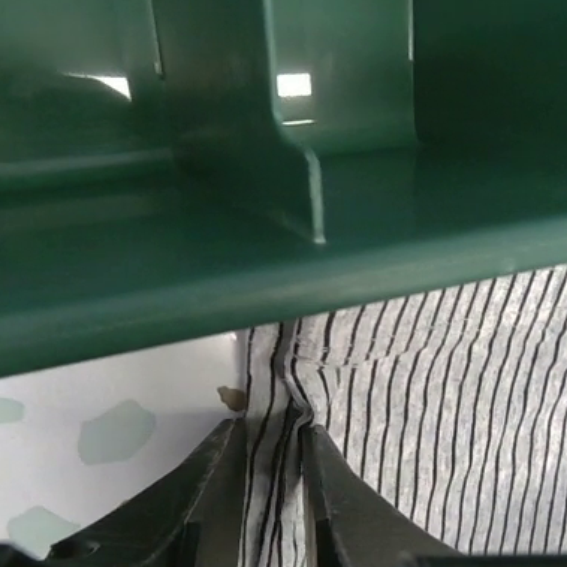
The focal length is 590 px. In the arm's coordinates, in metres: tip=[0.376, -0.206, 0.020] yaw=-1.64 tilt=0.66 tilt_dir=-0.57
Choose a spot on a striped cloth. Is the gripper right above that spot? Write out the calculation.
Striped cloth: at (510, 406)
Going straight down, the gripper lands at: (267, 427)
Gap right in the picture: about 0.079 m
Gap up in the picture: about -0.005 m (measured parallel to the ground, though from here the point appears above the landing spot)
Picture right, in the arm's axes = (cos(yaw), sin(yaw)) = (cos(-1.64), sin(-1.64)) = (-0.069, -0.998)
Picture up, in the arm's axes = (-sin(yaw), cos(yaw)) = (0.998, -0.069)
Move = gap right * picture right + gap up * picture up = 0.079 * (-0.069, -0.998) + (-0.005) * (0.998, -0.069) = (-0.010, -0.078) m
New position = tip + move = (0.376, -0.206) + (-0.010, -0.078) = (0.366, -0.284) m
Length of the move = sqrt((-0.010)^2 + (-0.078)^2) = 0.079 m
Lined up (within 0.02 m)? 0.079 >= 0.02, so no
